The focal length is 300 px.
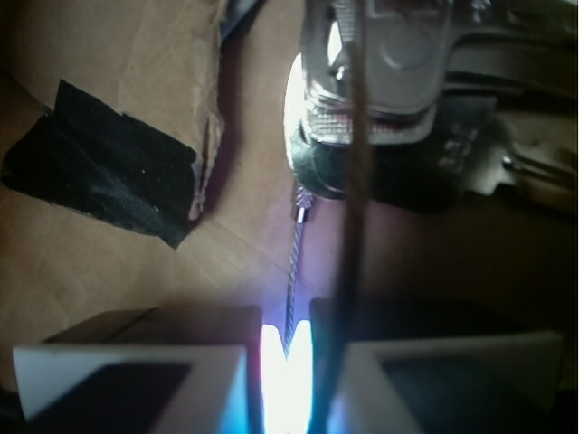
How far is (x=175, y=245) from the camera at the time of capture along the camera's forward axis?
0.075 metres

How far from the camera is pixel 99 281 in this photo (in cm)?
8.3

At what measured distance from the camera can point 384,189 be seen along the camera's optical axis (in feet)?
0.175

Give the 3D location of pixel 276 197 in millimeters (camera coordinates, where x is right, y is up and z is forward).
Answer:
(0, 5, 62)

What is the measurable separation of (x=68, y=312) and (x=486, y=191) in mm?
110

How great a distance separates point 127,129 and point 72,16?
30mm

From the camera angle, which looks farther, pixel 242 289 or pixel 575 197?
pixel 242 289

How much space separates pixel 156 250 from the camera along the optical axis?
7.8 cm

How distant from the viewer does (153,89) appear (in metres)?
0.060

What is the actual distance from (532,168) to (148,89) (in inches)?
2.82

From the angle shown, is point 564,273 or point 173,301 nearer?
point 564,273

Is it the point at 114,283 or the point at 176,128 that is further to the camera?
the point at 114,283

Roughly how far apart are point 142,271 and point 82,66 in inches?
2.07

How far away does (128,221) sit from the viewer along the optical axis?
0.242ft

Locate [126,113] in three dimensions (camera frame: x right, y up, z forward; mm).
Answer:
(-33, 24, 64)

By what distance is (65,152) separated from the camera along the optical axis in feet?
0.245

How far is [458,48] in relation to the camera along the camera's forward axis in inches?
1.65

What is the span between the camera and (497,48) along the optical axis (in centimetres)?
4.0

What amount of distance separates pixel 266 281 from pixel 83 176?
5.4 cm

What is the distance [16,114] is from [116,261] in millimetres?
52

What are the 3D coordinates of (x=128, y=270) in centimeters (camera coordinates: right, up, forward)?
(-4.0, -1.4, 8.1)
